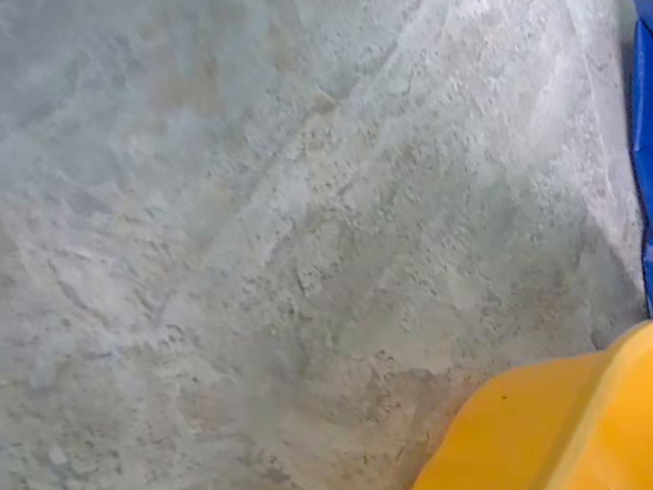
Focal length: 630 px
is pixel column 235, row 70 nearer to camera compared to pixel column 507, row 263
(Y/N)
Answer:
Y
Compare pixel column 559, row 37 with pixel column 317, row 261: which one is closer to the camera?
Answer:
pixel column 317, row 261
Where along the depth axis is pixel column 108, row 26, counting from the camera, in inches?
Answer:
6.4 inches
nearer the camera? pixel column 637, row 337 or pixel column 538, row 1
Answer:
pixel column 637, row 337
